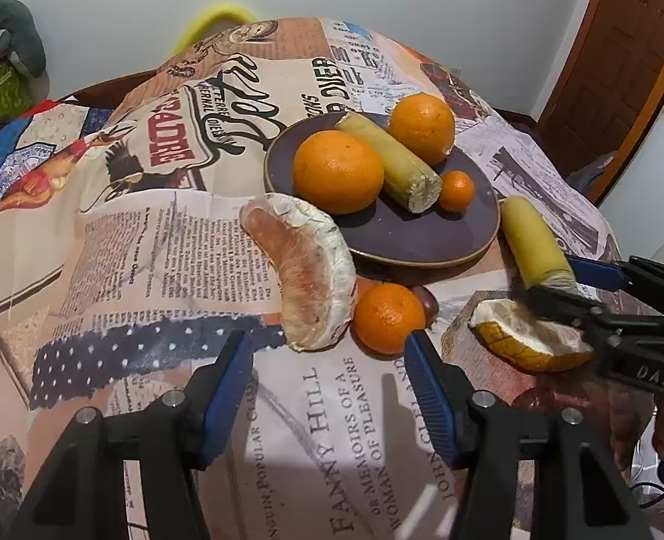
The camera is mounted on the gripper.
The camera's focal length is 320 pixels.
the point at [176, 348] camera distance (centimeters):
14.0
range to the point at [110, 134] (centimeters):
25.8
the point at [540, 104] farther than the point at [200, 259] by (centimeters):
155.1
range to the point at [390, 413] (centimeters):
14.1
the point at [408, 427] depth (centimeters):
13.7
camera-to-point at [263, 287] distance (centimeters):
17.9
